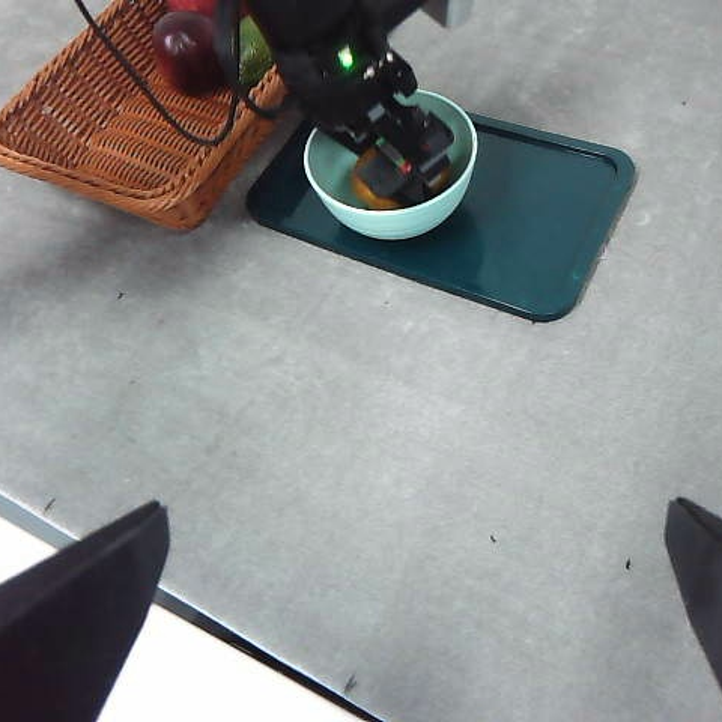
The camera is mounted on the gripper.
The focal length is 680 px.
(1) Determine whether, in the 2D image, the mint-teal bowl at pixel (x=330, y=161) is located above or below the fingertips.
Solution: above
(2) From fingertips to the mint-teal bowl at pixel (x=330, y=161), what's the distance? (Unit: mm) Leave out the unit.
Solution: 403
